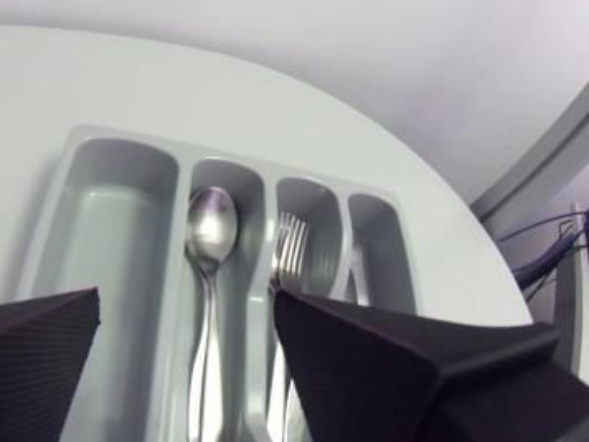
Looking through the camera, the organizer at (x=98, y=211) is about 26 cm away.
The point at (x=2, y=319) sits 5 cm from the camera.
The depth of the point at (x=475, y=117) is 68 cm.
